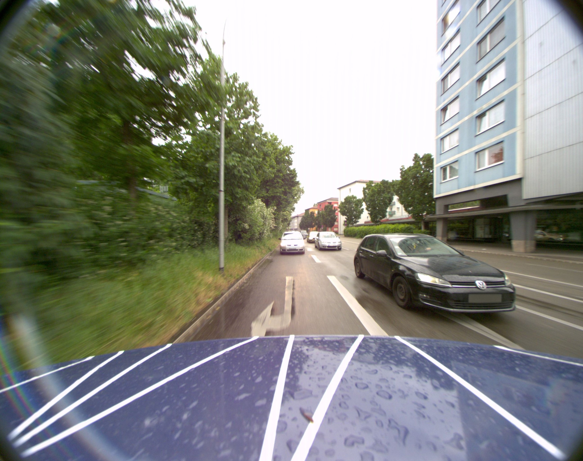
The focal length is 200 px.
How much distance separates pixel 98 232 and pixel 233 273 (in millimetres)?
3632

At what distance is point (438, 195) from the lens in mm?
19707

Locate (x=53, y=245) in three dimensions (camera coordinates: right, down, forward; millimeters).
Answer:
(-2749, 146, 2352)

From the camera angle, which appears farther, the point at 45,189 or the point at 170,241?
the point at 170,241

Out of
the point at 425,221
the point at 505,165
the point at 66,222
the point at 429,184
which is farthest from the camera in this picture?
the point at 425,221

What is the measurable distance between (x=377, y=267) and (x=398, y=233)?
24463 mm

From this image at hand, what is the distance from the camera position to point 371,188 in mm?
35196

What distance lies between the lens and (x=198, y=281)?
4798 mm

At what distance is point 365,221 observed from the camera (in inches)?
2082

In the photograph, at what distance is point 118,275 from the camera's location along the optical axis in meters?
4.39

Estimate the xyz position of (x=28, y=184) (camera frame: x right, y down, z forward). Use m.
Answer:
(-2.98, -0.54, 2.31)

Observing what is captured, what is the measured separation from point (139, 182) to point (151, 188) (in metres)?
1.07

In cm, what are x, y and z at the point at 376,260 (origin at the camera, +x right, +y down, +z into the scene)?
(205, 68, 499)

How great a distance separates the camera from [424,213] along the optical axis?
78.5 ft

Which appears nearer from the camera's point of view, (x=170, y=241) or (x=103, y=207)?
(x=103, y=207)

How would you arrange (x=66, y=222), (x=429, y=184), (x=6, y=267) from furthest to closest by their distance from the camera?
(x=429, y=184) → (x=66, y=222) → (x=6, y=267)

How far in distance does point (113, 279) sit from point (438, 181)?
79.5 feet

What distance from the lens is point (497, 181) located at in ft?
45.7

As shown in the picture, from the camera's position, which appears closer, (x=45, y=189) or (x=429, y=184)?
(x=45, y=189)

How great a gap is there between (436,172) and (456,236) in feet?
26.4

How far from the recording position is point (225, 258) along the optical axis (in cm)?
822

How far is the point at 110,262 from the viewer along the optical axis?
3974 millimetres

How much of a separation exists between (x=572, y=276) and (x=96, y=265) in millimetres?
13740
